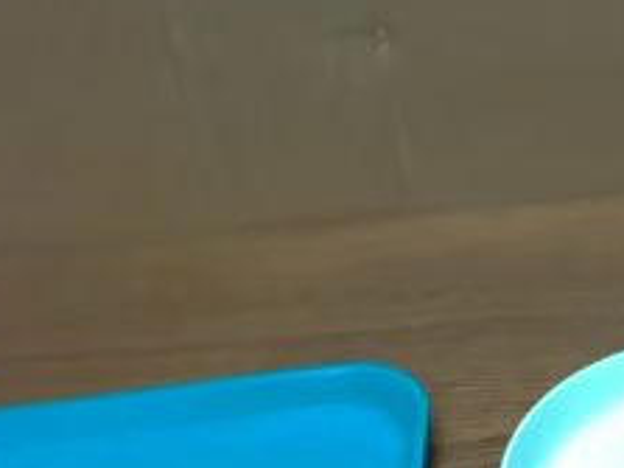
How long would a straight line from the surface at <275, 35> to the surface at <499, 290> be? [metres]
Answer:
0.243 m
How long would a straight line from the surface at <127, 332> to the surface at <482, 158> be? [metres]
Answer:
0.258 m
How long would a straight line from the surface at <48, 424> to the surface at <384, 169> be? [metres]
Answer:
0.282 m
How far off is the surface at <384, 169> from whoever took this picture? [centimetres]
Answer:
65.2 cm
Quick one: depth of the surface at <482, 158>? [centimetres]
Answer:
62.5 cm
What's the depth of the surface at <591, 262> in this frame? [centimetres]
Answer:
52.3 cm
